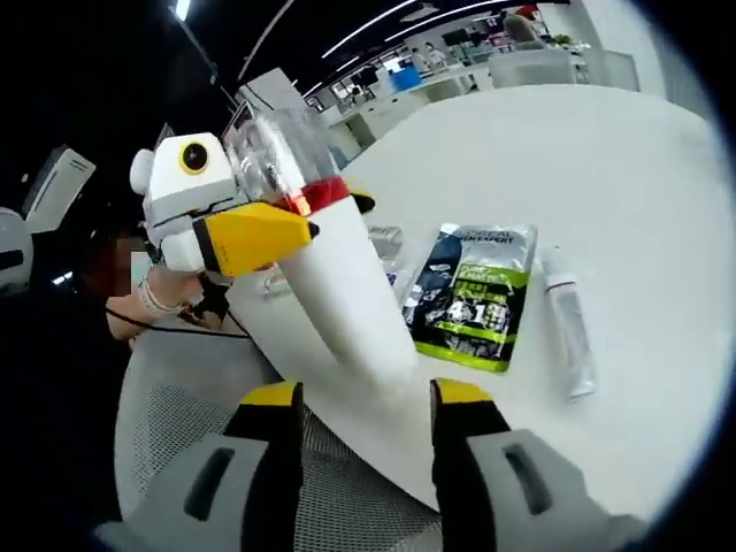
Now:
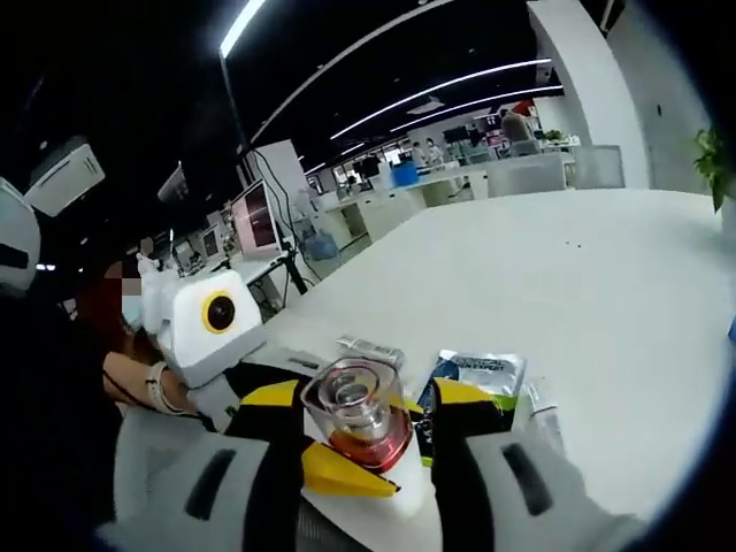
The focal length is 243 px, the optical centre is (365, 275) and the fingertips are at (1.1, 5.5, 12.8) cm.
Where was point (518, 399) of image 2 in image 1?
[529, 275]
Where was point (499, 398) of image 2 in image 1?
[508, 273]
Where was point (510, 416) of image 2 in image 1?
[520, 297]
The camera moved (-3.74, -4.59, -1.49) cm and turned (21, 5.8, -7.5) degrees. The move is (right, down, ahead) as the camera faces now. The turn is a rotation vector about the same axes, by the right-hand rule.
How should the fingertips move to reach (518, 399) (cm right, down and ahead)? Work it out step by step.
In image 1: (529, 275)
Lens distortion: too large to triangulate
Depth ≈ 19.1 cm
Right of the camera ≈ 15.8 cm
Down from the camera ≈ 12.9 cm
Offset = (right, down, depth) - fingertips = (15.8, 12.9, 19.1) - (1.1, 5.5, 12.8) = (14.7, 7.4, 6.3) cm
Between the fingers? no
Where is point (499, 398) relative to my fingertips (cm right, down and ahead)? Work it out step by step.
In image 1: (508, 273)
Lens distortion: too large to triangulate
Depth ≈ 20.3 cm
Right of the camera ≈ 14.1 cm
Down from the camera ≈ 12.9 cm
Offset = (right, down, depth) - fingertips = (14.1, 12.9, 20.3) - (1.1, 5.5, 12.8) = (13.0, 7.4, 7.5) cm
Between the fingers? no
